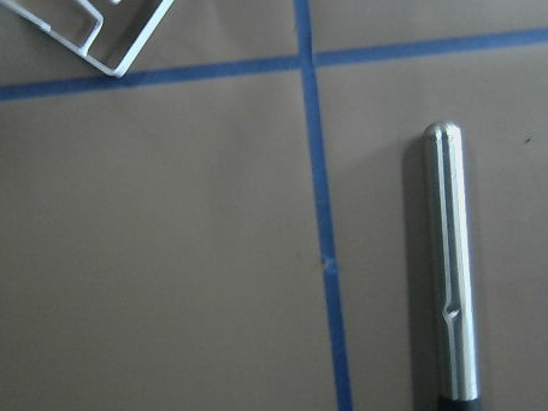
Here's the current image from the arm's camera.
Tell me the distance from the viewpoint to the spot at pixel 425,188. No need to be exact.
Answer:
about 14 inches
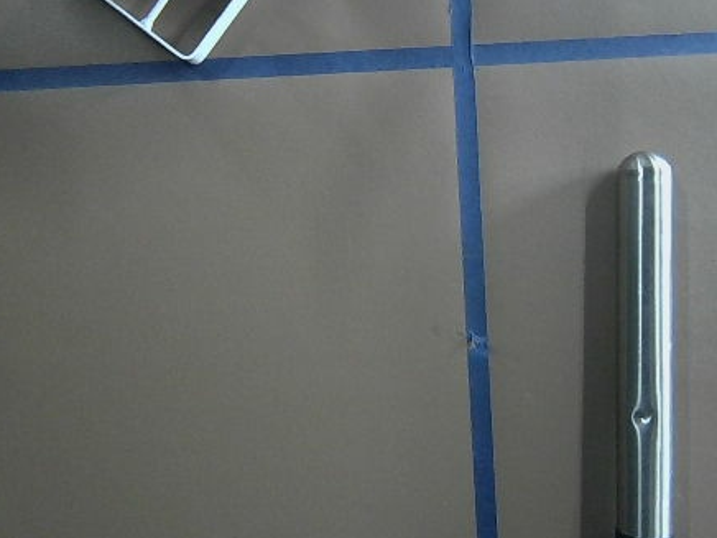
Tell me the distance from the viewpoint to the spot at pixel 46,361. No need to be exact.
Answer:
about 14 inches
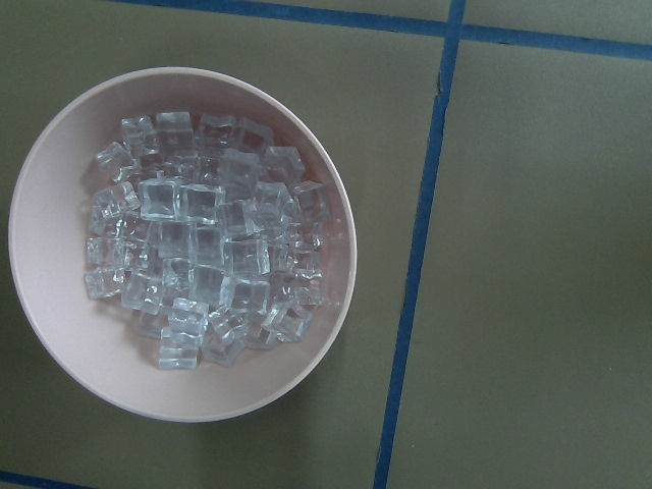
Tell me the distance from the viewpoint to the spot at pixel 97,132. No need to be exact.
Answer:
about 11 inches
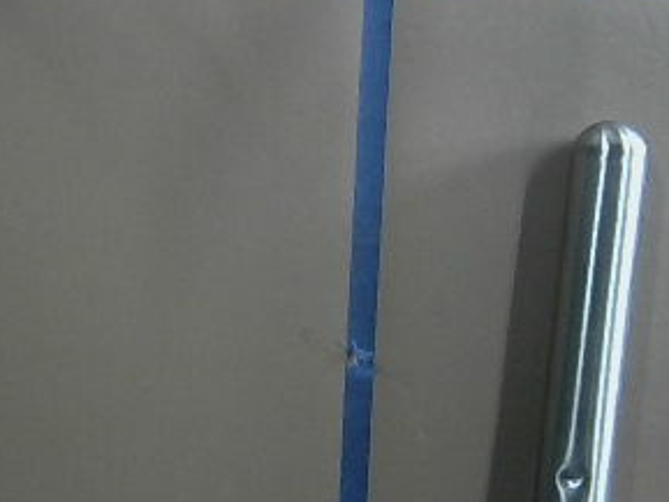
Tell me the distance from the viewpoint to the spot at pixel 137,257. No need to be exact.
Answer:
about 14 inches
